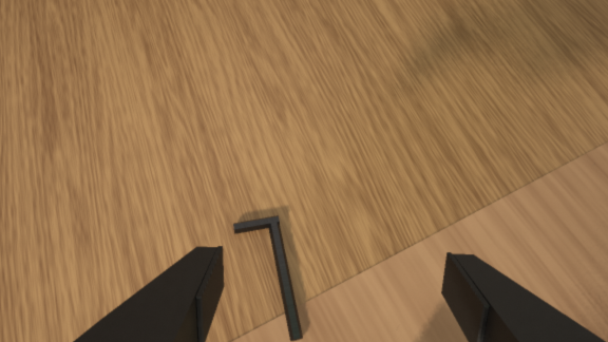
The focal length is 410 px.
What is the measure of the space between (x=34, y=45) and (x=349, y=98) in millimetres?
233

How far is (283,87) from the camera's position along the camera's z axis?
298 mm

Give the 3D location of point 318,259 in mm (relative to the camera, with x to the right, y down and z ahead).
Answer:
(8, 51, 240)

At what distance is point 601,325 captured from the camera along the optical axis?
23.5 centimetres

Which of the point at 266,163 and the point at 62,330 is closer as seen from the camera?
the point at 62,330

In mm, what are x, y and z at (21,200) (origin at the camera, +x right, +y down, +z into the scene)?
(-167, 17, 241)

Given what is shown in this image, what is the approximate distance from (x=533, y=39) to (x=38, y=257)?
1.278 feet

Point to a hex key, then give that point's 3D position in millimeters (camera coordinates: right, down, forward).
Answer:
(281, 268), at (-13, 54, 228)

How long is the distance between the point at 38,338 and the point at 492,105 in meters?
0.320

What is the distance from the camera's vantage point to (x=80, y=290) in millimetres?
220

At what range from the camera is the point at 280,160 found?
26.9cm

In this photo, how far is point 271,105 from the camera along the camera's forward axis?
290 millimetres

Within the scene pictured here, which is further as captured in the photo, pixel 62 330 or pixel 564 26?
pixel 564 26

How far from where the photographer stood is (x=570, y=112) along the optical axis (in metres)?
0.310

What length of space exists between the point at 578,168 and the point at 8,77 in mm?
396

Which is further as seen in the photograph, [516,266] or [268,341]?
[516,266]

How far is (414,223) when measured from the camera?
256 millimetres

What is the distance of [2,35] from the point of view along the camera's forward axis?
0.981ft
